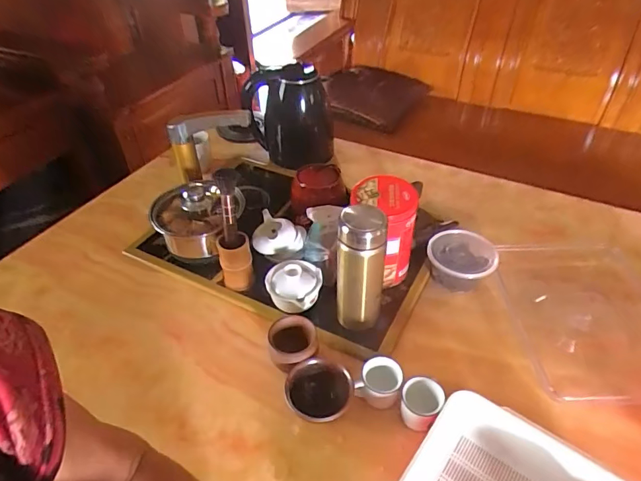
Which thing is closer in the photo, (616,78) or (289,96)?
(289,96)

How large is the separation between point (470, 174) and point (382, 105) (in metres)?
0.493

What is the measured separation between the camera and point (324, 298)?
0.717 metres

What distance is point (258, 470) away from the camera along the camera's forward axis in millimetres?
541

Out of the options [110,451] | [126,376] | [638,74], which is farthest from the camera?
[638,74]

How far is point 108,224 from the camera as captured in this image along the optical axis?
84.6 cm

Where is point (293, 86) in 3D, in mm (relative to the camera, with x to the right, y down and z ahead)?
(-53, -294, 851)

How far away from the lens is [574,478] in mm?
501

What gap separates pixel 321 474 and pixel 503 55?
145.4 centimetres

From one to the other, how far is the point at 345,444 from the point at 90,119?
125.7 cm

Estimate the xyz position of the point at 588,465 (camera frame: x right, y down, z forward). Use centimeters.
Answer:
(29.8, 25.0, 49.4)

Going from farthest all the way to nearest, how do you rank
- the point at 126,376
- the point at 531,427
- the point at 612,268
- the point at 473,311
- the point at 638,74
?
the point at 638,74, the point at 612,268, the point at 473,311, the point at 126,376, the point at 531,427

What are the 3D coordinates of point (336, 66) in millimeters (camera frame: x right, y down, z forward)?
(46, -516, 1317)

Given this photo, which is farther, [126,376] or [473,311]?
[473,311]

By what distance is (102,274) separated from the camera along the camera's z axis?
76.8 centimetres

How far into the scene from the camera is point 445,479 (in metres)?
0.534

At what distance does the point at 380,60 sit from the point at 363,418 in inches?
47.21

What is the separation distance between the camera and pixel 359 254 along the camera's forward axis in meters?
0.576

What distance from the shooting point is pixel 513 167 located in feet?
4.949

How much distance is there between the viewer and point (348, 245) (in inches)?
22.86

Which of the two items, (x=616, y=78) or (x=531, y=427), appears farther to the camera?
(x=616, y=78)

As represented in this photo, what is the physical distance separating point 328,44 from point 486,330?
3.059 feet

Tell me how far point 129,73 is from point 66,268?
72.1cm
